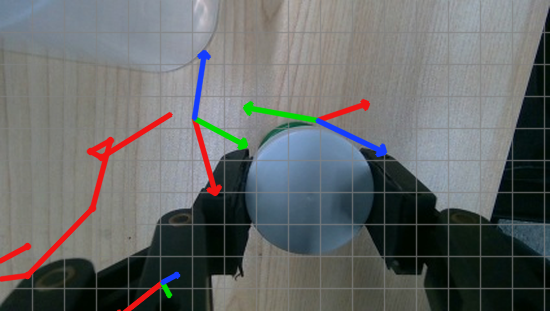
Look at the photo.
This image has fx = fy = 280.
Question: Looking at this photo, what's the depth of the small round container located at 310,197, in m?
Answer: 0.085 m

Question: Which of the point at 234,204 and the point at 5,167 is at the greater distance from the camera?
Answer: The point at 5,167

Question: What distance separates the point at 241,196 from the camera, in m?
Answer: 0.085 m

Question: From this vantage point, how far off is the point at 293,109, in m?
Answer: 0.135 m

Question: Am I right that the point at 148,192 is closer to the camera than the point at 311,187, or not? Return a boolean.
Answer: False

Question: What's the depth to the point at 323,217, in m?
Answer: 0.086 m

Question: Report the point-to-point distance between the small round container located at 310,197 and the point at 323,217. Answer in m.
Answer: 0.007 m

